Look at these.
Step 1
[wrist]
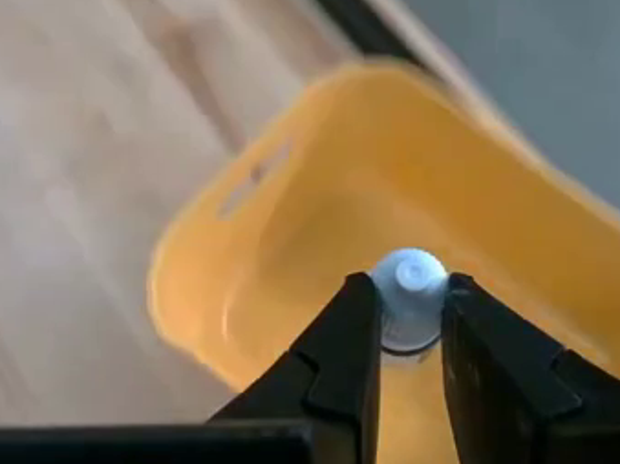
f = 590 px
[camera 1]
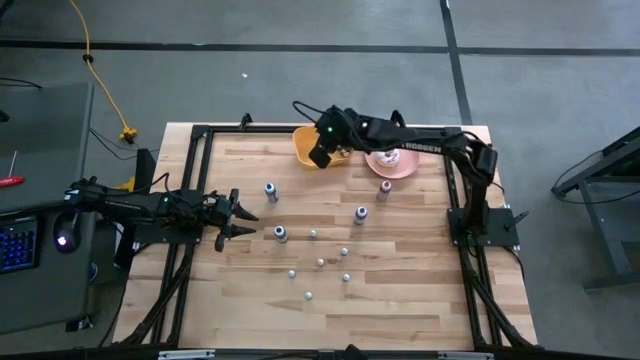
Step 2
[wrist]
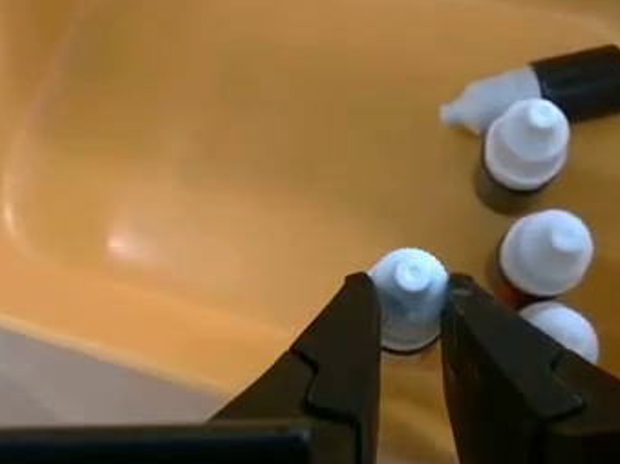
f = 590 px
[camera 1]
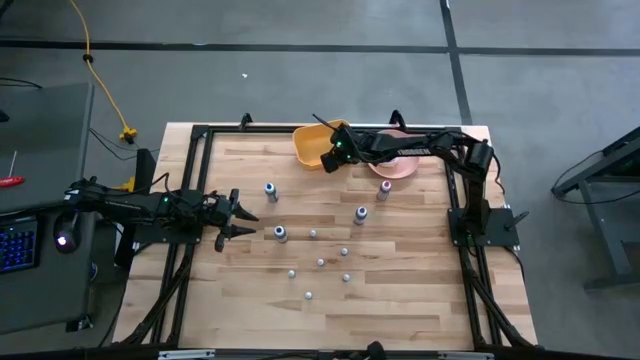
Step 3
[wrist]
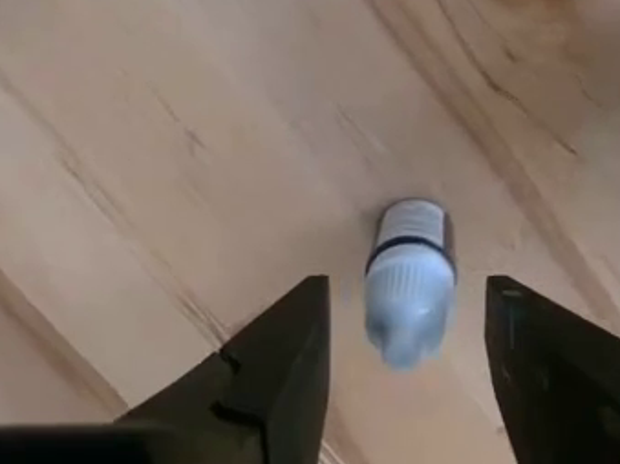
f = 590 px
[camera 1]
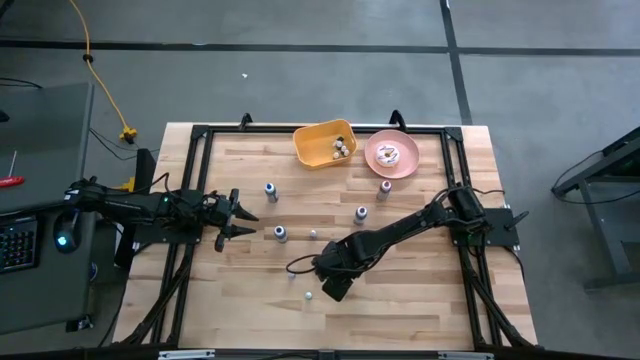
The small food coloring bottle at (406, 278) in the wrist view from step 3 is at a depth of 0.108m.
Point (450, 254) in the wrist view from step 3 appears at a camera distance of 0.124m.
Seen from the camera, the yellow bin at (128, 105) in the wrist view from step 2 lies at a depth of 0.186m.
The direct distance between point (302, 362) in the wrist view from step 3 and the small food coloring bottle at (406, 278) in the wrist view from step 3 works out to 0.036m.
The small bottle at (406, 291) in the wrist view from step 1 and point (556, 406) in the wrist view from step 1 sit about 0.041m from each other.
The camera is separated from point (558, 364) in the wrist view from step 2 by 0.069m.
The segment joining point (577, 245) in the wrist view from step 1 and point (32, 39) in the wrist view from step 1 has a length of 0.306m.
